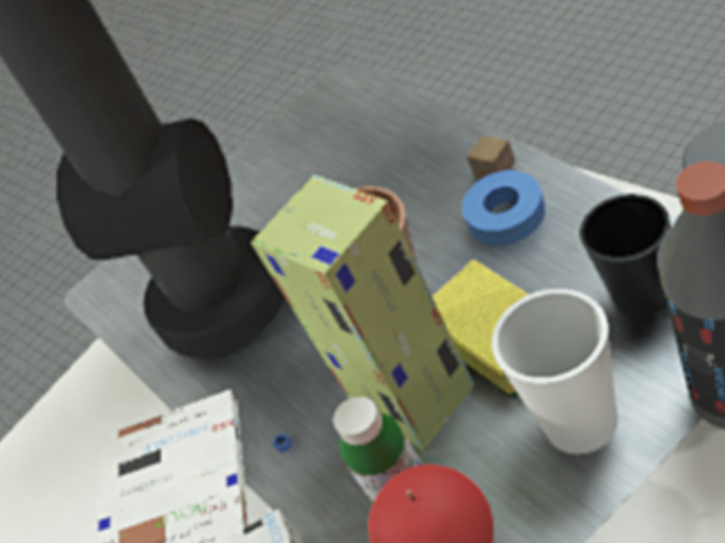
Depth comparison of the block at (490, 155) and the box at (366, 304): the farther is the block.
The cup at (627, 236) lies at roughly 861 mm from the camera.
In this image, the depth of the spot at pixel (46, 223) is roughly 2612 mm.
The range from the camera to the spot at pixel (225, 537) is 843 mm.
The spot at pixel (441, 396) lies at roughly 839 mm from the camera.
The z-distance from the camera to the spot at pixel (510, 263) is 937 mm.
